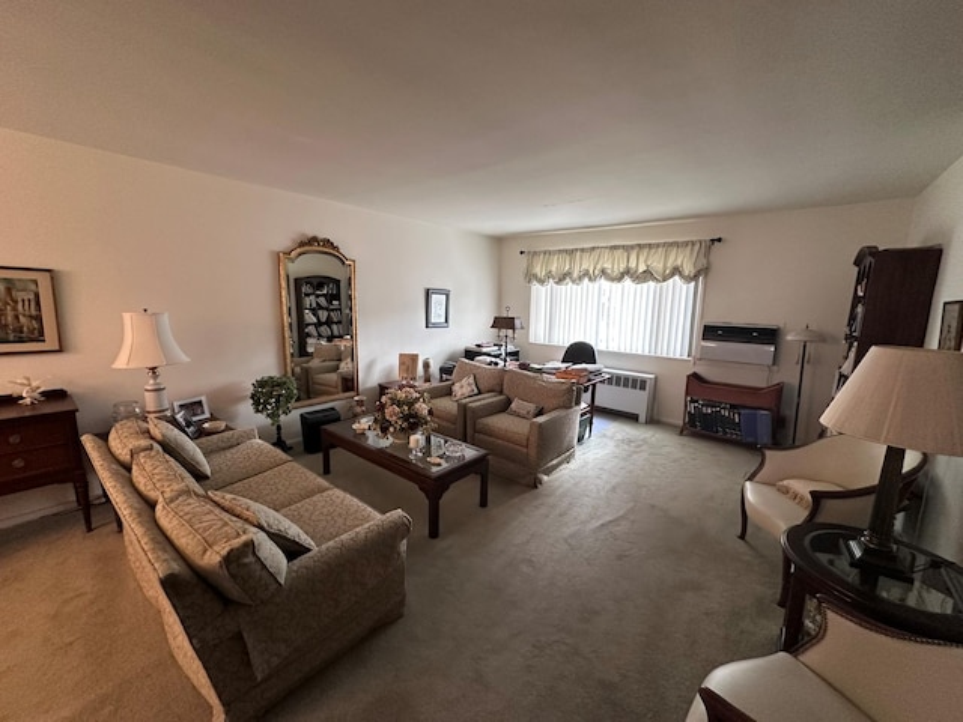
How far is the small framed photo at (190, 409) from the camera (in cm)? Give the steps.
Endpoints: (172, 408), (209, 408)
Actual size ≈ 31.3 cm
Size in pixels = 209 - 172 = 37 px
Focal length ≈ 380 px
Depth = focal length * actual size / size in pixels = 380 * 31.3 / 37 = 321.5 cm
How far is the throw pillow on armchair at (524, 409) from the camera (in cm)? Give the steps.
Endpoints: (510, 404), (539, 414)
Actual size ≈ 30.8 cm
Size in pixels = sqrt((539 - 510)^2 + (414 - 404)^2) = 31 px
Depth = focal length * actual size / size in pixels = 380 * 30.8 / 31 = 377.5 cm
